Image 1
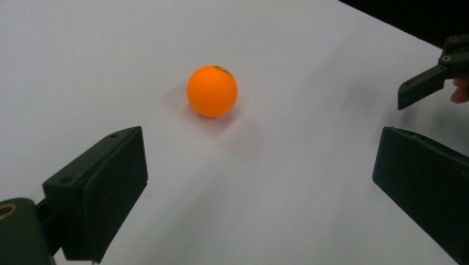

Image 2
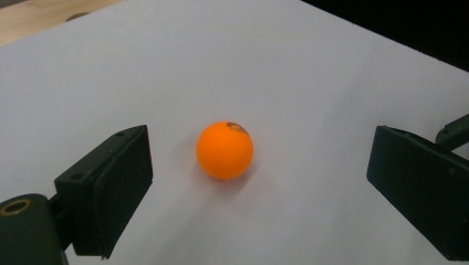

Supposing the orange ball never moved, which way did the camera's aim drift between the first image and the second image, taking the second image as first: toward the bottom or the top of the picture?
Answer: the bottom
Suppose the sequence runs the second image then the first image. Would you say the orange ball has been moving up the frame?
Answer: yes
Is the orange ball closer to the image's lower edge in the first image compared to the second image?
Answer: no
